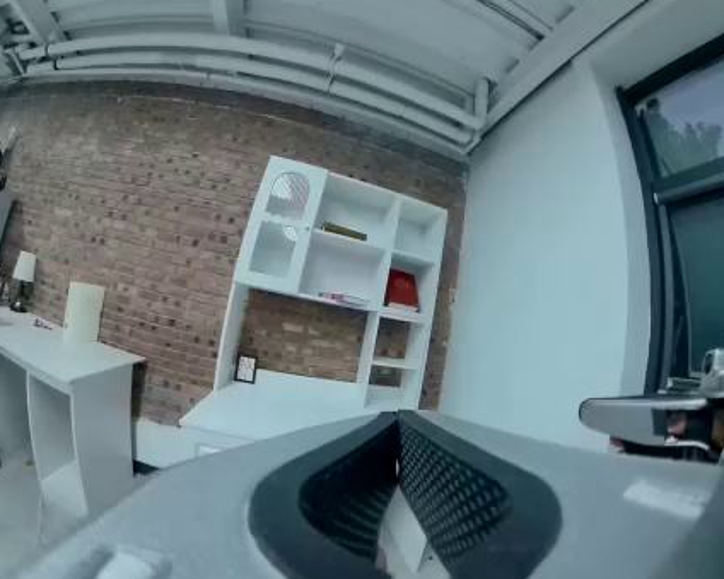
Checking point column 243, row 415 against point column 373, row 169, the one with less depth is point column 243, row 415.
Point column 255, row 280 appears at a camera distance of 117 cm.
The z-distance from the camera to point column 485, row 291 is 140 cm.
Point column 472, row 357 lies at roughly 140 cm from the camera.
